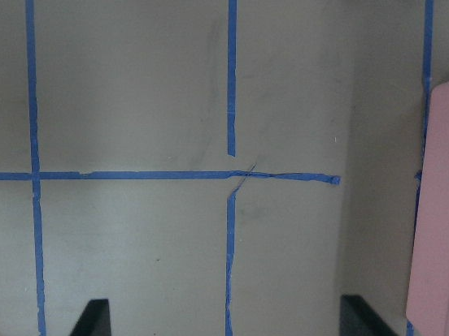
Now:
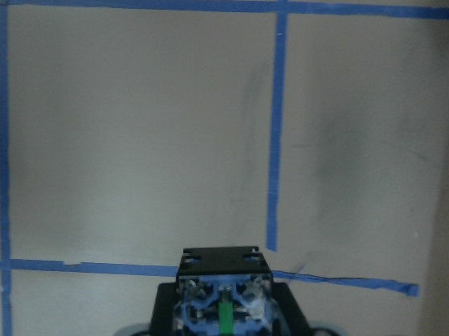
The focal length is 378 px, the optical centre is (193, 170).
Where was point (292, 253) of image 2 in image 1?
[247, 157]
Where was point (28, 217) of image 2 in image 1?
[51, 139]
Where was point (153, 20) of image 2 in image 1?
out of view
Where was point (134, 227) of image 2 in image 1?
[130, 143]
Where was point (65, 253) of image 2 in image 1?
[80, 165]
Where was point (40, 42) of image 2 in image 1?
[55, 8]
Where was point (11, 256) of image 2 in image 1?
[40, 170]
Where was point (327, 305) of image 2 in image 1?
[275, 195]
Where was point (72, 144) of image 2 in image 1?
[82, 83]
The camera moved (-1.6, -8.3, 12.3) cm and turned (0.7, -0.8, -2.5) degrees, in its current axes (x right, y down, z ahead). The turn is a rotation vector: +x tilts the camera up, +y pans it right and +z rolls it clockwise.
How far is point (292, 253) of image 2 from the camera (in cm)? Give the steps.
In image 1: (247, 157)
Lens distortion: small
Corrected for the turn = (247, 157) rotated by (-0.7, 0.8, 2.5) degrees = (253, 164)
Shift in y = 164 − 253 = -89 px
Pixels from centre = 164 − 170 = -6 px
Depth = (focal length × move down − pixels from centre × move ahead) / shift = (378 × (-8.3) − (-6) × 12.3) / (-89) = (-3137.4 − (-73.8)) / (-89) = -3063.6 / (-89) = 34.4 cm
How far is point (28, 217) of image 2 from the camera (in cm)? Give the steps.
In image 1: (51, 139)
Lens distortion: small
Corrected for the turn = (51, 139) rotated by (-0.7, 0.8, 2.5) degrees = (59, 138)
Shift in y = 138 − 217 = -79 px
Pixels from centre = 138 − 170 = -32 px
Depth = (focal length × move down − pixels from centre × move ahead) / shift = (378 × (-8.3) − (-32) × 12.3) / (-79) = (-3137.4 − (-393.6)) / (-79) = -2743.8 / (-79) = 34.7 cm
